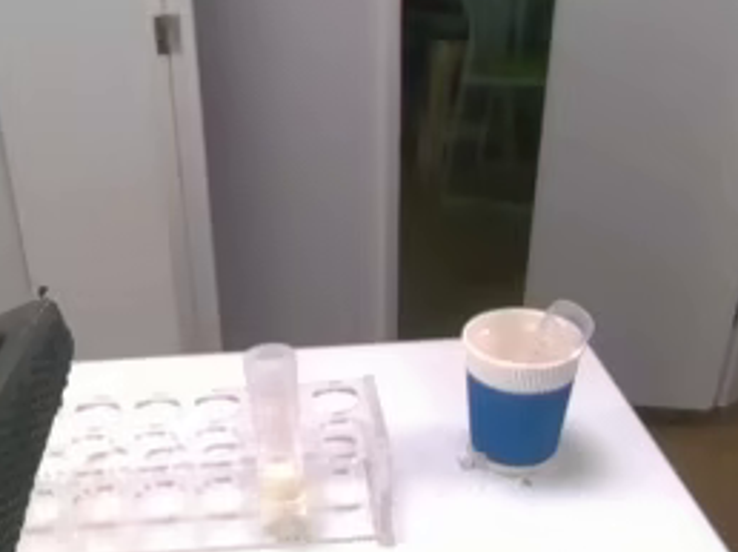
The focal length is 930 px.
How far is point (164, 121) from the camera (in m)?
1.108
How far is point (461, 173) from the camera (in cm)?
291.5
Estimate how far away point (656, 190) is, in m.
1.641
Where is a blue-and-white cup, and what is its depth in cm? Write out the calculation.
Pixel: (527, 344)
Endpoints: (527, 309), (537, 463)
Size in the image = √((537 − 527)² + (463 − 309)²) = 154 px
Real size ≈ 10.2 cm
Depth = focal length × real size ÷ size in the image = 930 × 10.2 ÷ 154 = 61.6 cm
